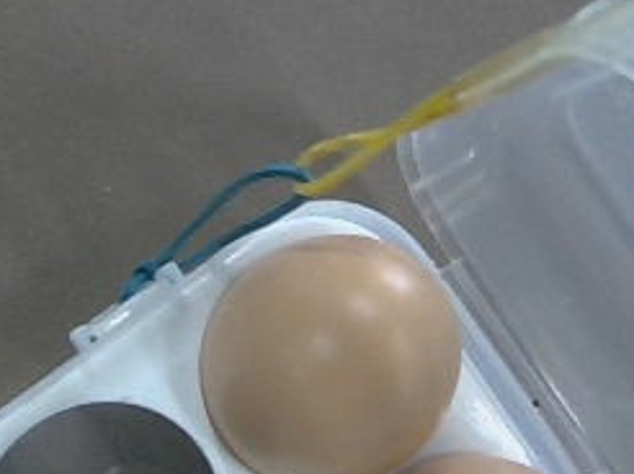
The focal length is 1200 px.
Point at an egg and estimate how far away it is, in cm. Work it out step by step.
Pixel: (333, 346)
Edges: (202, 361), (460, 361)
Size in pixels = 460 - 202 = 258 px
Actual size: about 4.3 cm
Depth = focal length * actual size / size in pixels = 1200 * 4.3 / 258 = 20.0 cm
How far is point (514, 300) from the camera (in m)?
0.23
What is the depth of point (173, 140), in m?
0.25
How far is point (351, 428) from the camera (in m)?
0.19
